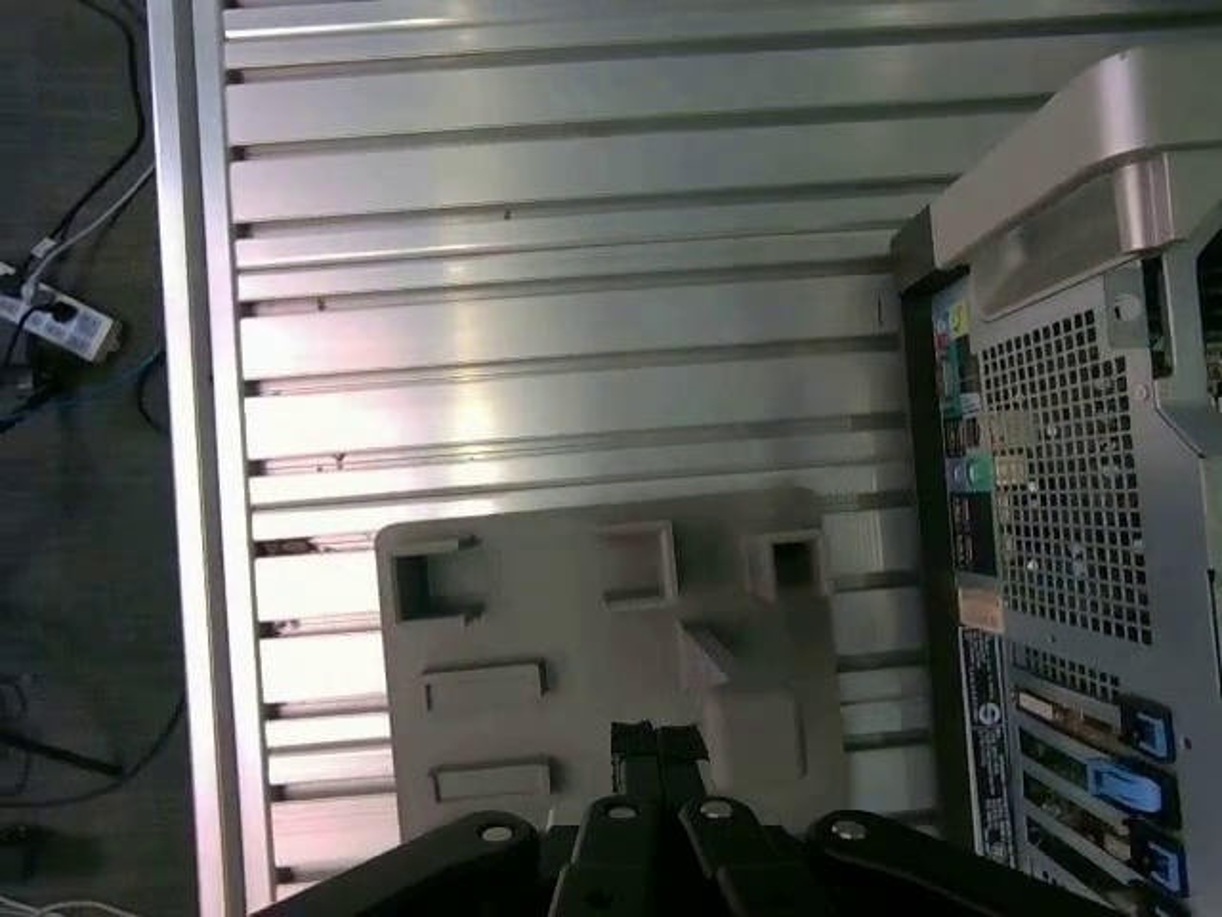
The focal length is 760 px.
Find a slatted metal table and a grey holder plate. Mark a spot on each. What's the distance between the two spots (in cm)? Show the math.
Slatted metal table: pixel (575, 287), depth ≈ 38.0 cm
Grey holder plate: pixel (575, 612), depth ≈ 36.4 cm
Gap across the image ≈ 16.0 cm
Depth gap = 38.0 − 36.4 = 1.6 cm
Distance = √(gap across the image² + depth gap²) = √(16.0² + 1.6²) = 16.1 cm
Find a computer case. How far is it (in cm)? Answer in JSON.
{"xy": [1079, 365], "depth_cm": 25.7}
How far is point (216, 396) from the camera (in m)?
0.371
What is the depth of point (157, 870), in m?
1.165
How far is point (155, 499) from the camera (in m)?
1.185
